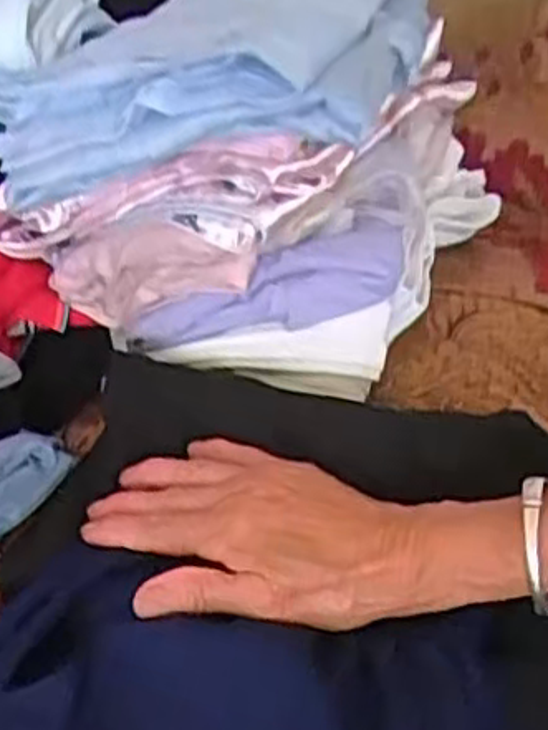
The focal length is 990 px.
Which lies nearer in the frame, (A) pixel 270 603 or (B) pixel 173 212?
(A) pixel 270 603

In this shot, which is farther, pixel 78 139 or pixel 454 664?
pixel 78 139

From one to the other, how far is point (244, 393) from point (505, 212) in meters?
0.288

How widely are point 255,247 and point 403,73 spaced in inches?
6.74

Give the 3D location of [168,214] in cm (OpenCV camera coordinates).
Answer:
(-5.9, -8.1, 56.5)

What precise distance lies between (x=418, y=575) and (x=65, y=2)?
49.4 cm

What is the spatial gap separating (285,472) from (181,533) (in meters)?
0.055

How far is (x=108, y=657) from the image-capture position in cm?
38.5

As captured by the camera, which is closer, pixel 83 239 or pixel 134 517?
pixel 134 517

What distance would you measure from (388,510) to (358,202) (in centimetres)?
21.7

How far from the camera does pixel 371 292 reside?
56.3 cm

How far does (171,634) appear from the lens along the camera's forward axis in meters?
0.398

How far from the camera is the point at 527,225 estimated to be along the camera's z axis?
2.384 feet

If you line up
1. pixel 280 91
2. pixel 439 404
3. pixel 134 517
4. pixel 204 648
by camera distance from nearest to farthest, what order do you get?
pixel 204 648 → pixel 134 517 → pixel 280 91 → pixel 439 404

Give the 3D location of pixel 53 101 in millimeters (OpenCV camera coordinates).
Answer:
(-127, -148, 595)

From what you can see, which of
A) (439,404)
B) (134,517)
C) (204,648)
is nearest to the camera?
(204,648)

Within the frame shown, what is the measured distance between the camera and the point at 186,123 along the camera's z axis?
21.47 inches

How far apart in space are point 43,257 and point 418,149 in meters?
0.277

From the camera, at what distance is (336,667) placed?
0.398 metres

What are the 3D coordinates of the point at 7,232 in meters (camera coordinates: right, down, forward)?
(-0.159, -0.077, 0.602)

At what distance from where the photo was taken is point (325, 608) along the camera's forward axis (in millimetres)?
404

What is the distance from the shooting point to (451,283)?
0.679 m

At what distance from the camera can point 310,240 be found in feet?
1.890
